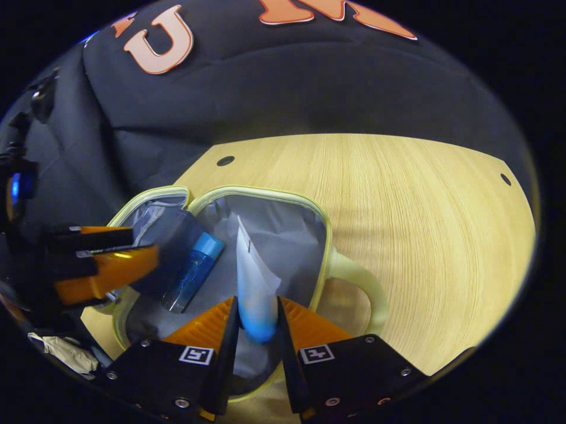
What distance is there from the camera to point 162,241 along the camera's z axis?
22.0 cm

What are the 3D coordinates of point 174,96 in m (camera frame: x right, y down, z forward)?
(-0.319, -0.419, 0.417)

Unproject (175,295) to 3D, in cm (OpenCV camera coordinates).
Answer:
(-14.3, 13.1, 20.6)

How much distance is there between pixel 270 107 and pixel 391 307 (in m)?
0.538

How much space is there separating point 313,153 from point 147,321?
0.521m

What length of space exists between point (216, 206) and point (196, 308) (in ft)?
0.609

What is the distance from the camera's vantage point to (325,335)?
83mm

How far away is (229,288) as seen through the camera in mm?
227

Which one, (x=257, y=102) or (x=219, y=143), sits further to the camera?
(x=219, y=143)

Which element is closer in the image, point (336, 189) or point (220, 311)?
point (220, 311)

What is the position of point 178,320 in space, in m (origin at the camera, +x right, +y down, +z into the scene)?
(-0.142, 0.176, 0.197)

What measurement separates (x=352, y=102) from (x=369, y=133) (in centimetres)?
11.3

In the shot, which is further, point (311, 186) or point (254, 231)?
point (311, 186)

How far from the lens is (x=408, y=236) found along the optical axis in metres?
0.239

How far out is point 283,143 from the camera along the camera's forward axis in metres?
0.513

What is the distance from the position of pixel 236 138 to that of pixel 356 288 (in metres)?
0.566

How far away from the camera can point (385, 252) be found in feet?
0.763

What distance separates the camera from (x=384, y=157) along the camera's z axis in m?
0.381

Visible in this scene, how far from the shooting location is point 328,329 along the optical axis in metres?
0.090

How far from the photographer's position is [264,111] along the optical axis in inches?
17.68

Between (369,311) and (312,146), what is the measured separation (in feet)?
1.431

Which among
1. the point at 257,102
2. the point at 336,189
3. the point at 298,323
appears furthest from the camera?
the point at 257,102

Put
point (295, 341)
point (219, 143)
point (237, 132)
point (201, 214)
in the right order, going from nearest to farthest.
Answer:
point (295, 341), point (201, 214), point (237, 132), point (219, 143)
